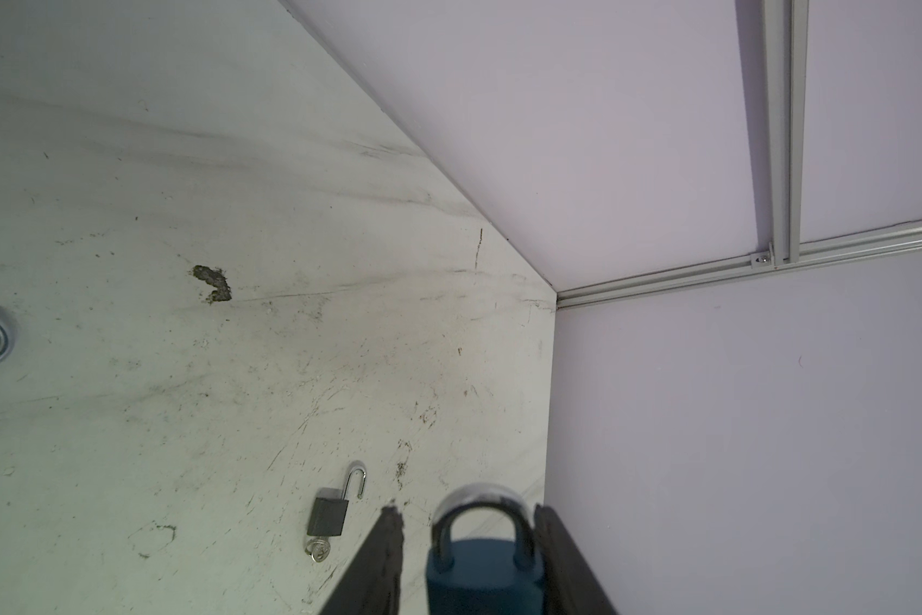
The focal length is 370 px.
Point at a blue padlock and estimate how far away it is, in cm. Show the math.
Location: (485, 576)
Edges: (427, 567), (543, 567)
Size in pixels = 543 − 427 = 116 px
Physical size ≈ 2.5 cm
Distance = focal length × physical size ÷ size in pixels = 370 × 2.5 ÷ 116 = 8.0 cm
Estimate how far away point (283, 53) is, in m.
0.360
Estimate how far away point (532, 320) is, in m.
0.697
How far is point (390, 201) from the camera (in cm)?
44.7
